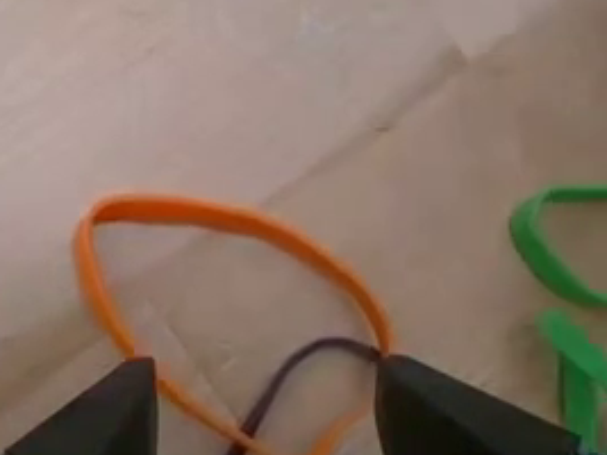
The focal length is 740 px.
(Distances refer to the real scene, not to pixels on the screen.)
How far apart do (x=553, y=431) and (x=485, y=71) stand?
0.114 meters

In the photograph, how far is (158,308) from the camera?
147mm

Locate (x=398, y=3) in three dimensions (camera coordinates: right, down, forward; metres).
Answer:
(0.021, -0.050, 0.174)

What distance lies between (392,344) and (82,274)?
0.068m

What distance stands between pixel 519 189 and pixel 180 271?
0.081 metres

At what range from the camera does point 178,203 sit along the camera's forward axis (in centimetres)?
15.0

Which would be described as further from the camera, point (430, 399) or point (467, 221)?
point (467, 221)

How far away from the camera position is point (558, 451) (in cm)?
7.7

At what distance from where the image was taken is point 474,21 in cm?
18.0

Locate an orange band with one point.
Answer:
(214, 296)

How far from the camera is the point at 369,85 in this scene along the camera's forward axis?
0.554 ft

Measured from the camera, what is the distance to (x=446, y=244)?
0.171 m

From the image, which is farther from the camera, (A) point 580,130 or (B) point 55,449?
(A) point 580,130

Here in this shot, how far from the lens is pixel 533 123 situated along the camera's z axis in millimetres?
182

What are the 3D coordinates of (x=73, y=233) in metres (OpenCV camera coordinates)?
(-0.046, 0.001, 0.143)

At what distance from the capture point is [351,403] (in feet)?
0.521

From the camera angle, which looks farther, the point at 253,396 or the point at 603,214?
the point at 603,214

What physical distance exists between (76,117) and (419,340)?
0.087 metres
